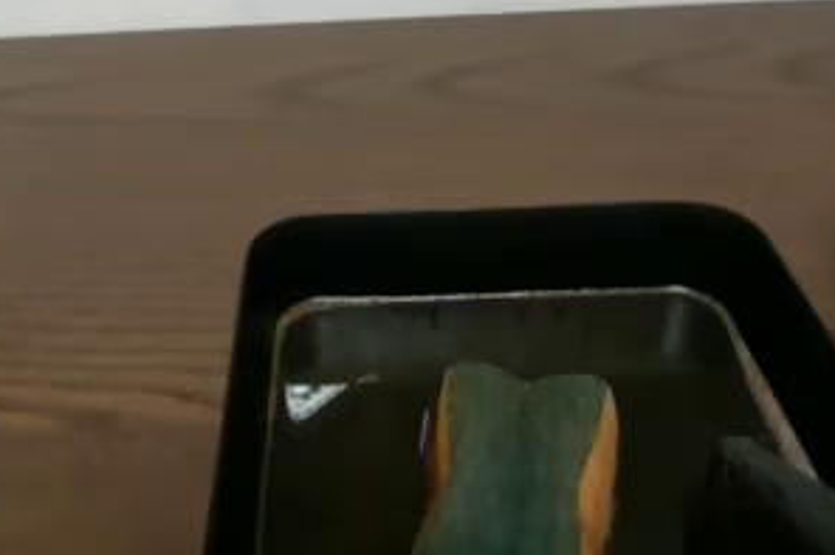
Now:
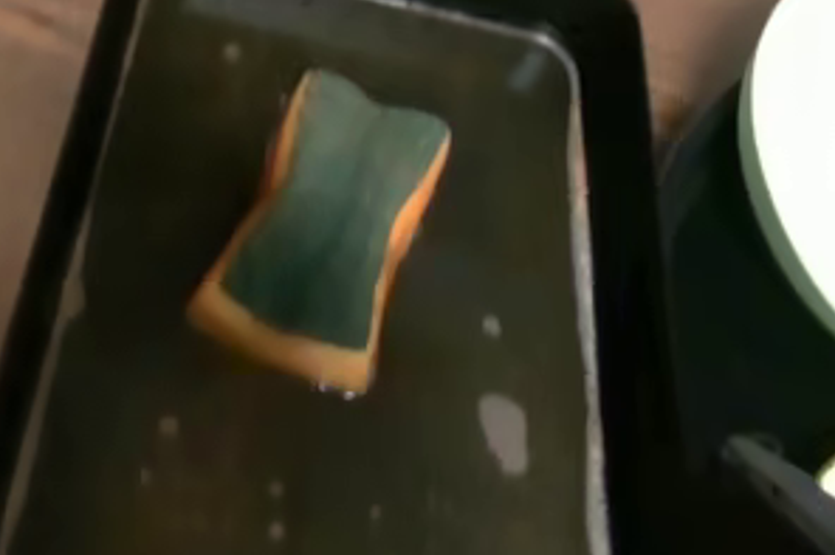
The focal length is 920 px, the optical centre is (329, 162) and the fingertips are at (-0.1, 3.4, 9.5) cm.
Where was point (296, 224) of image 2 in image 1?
[472, 515]
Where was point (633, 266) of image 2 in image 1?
out of view
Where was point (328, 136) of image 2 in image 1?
[483, 420]
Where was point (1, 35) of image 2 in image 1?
[149, 418]
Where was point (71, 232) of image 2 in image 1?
out of view
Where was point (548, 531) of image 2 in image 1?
out of view
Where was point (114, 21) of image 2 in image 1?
[246, 377]
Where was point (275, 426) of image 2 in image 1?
out of view
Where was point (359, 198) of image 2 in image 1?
[534, 472]
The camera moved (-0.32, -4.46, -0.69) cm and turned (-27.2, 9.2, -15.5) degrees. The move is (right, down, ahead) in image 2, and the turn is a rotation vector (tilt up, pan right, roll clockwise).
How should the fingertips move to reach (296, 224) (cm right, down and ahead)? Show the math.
Same point in image 1: (472, 515)
Lens distortion: small
Without the rotation = (472, 515) rotated by (27.2, -9.2, 15.5) degrees = (283, 69)
Parallax in y = 69 - 224 = -155 px
Pixels from centre = 69 - 162 = -93 px
Depth = (focal length * move down - pixels from centre * move ahead) / parallax = (920 * (-4.46) - (-93) * (-0.69)) / (-155) = (-4103.2 - 64.17) / (-155) = -4167.37 / (-155) = 26.9 cm
Right of the camera = (x - centre x) * depth / focal length = (296 - 329) * 26.9 / 920 = -1.0 cm
Down from the camera = (y - centre y) * depth / focal length = (224 - 162) * 26.9 / 920 = 1.8 cm
Offset = (right, down, depth) - fingertips = (-1.0, 1.8, 26.9) - (-0.1, 3.4, 9.5) = (-0.9, -1.6, 17.4) cm
Would closing now pinch that exact spot? no
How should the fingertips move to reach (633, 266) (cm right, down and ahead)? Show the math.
Same point in image 1: out of view, so can't triangulate
Depth by eye ≈ 30.3 cm
Right of the camera = (x - centre x) * depth / focal length = (633 - 329) * 30.3 / 920 = 10.0 cm
Down from the camera = (y - centre y) * depth / focal length = (266 - 162) * 30.3 / 920 = 3.4 cm
Offset = (right, down, depth) - fingertips = (10.0, 3.4, 30.3) - (-0.1, 3.4, 9.5) = (10.1, 0.0, 20.8) cm
Would closing now pinch that exact spot? no
